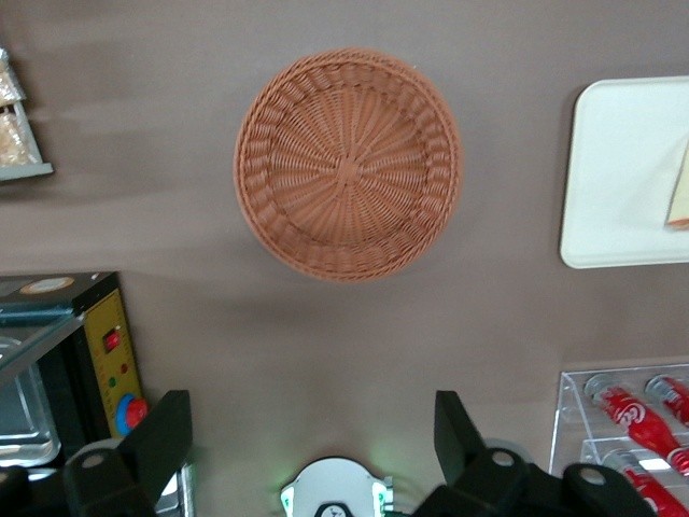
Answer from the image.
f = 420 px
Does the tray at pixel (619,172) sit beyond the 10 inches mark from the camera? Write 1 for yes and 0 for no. 1
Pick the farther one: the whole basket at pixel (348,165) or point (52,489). The whole basket at pixel (348,165)
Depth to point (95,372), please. 21.3 inches
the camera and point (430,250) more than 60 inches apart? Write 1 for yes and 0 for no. 0
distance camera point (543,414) 28.5 inches
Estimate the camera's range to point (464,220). 24.2 inches
